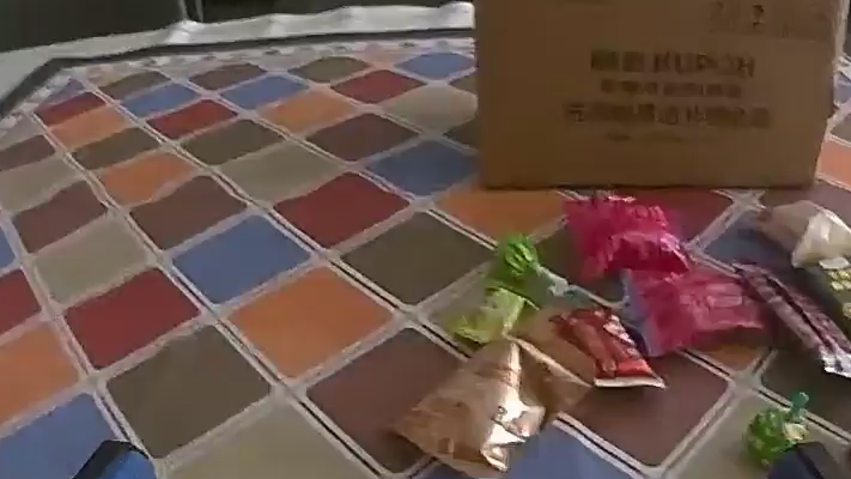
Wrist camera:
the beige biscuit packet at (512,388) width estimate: 40 mm
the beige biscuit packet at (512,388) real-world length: 57 mm
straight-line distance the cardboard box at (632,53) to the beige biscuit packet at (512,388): 232 mm
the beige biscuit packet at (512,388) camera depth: 280 mm
